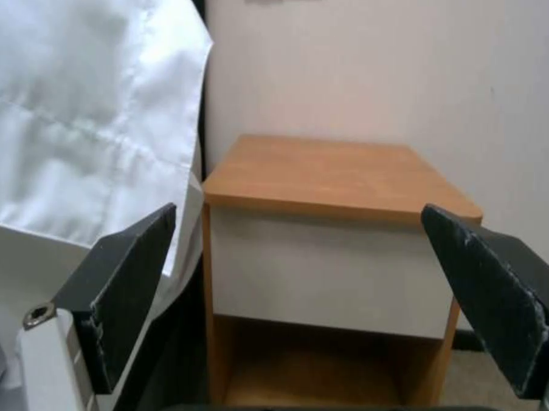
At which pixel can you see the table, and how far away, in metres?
(338,169), 0.531 metres

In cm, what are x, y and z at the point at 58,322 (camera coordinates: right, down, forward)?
(-5.0, 2.0, 6.7)

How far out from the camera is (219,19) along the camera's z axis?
67.0 cm

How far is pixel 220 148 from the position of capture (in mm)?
753

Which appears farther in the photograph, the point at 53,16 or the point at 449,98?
the point at 449,98

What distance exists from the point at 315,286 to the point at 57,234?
35.9cm

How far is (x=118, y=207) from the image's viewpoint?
0.525ft

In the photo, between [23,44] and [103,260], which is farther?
[23,44]

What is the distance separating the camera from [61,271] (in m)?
0.177

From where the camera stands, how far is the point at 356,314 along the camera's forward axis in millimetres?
459

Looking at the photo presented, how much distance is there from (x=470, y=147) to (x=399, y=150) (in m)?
0.190

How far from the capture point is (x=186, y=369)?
27.86 inches

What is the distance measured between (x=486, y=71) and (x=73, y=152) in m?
0.790

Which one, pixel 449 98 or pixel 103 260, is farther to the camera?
pixel 449 98

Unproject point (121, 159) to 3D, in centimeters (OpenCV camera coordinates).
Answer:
(-8.4, -1.9, 16.1)

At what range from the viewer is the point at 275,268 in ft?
1.480

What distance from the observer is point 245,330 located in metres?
0.760

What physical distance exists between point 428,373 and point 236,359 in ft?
1.318
